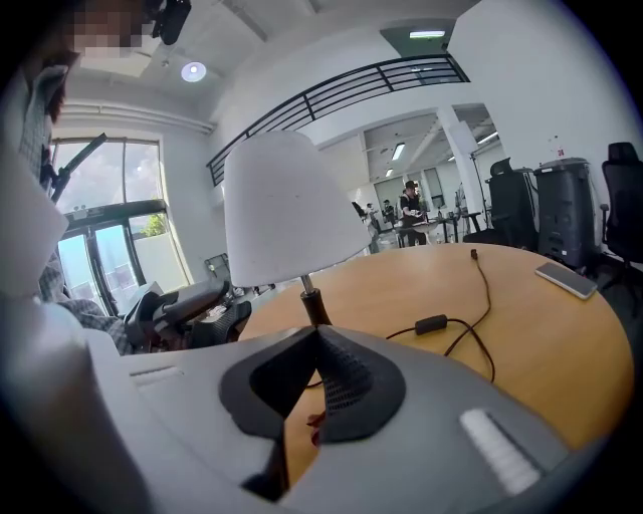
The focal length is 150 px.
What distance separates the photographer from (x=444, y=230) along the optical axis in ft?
7.26

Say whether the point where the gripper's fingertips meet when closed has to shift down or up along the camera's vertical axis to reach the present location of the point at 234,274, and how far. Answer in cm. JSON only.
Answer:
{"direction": "up", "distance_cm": 2.8}

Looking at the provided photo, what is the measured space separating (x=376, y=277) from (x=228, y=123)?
4851 millimetres

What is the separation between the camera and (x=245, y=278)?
14.1cm

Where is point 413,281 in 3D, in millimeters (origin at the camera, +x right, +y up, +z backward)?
(276, -86, -396)

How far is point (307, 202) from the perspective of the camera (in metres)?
0.14

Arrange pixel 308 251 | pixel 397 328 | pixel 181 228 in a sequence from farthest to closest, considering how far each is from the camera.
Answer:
pixel 181 228 → pixel 397 328 → pixel 308 251

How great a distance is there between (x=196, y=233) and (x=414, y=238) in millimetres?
4541

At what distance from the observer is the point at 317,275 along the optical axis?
763 mm

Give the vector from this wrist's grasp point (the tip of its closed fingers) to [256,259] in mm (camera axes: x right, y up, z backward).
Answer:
(-51, 46, -27)

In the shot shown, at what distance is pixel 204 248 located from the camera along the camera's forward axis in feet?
9.82

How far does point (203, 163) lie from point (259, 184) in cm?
490.2

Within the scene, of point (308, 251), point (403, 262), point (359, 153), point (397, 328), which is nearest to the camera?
point (308, 251)

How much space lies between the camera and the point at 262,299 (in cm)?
284.3

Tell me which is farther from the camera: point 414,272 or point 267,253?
point 414,272

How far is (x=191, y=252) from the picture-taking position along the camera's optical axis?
269.0 cm

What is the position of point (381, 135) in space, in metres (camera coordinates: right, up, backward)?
(1.355, 2.564, -2.667)

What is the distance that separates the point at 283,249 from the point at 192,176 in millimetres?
4557

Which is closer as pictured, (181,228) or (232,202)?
(232,202)

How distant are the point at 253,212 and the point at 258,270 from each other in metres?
0.06

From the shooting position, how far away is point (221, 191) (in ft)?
10.35

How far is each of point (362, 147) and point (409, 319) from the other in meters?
3.65

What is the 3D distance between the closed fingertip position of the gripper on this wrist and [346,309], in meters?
0.31

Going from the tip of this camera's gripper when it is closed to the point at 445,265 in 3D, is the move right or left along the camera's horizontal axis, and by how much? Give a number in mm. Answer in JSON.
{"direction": "right", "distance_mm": 419}

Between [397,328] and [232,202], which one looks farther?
[397,328]

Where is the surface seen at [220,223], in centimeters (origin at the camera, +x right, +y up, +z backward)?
(-257.9, 75.8, -350.5)

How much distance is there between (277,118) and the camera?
96.38 inches
